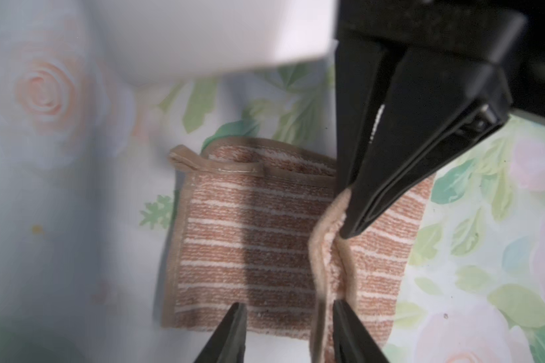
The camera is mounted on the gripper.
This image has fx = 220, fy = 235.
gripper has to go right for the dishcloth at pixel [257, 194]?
no

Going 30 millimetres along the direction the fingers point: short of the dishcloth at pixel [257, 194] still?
yes

